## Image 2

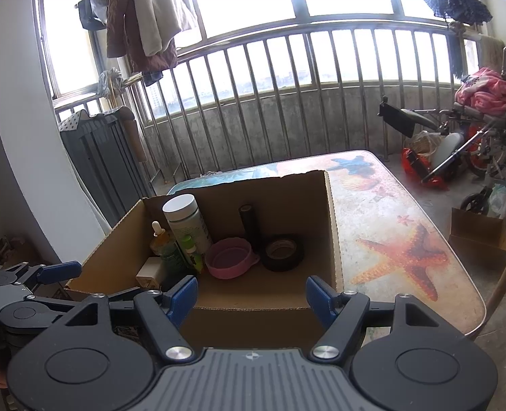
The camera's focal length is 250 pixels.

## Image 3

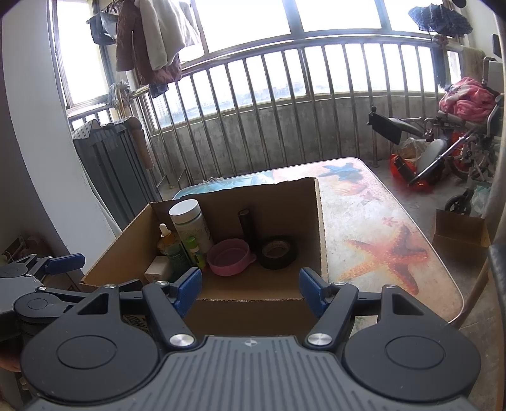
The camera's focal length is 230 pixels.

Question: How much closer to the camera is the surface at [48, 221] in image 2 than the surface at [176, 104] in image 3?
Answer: 85.9 cm

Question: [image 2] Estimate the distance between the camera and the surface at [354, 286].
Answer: approximately 30.3 cm

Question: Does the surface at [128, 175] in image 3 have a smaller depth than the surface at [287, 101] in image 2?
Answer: yes

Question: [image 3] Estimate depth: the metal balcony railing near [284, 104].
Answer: approximately 147.7 cm

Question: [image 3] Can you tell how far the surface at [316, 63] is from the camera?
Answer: approximately 125.4 cm

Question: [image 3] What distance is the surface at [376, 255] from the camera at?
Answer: approximately 34.3 cm

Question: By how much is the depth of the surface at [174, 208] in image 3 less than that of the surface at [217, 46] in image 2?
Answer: 97.5 cm

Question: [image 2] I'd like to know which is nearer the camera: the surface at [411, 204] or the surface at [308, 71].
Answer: the surface at [411, 204]

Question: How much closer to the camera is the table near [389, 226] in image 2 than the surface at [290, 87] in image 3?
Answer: 100.7 cm

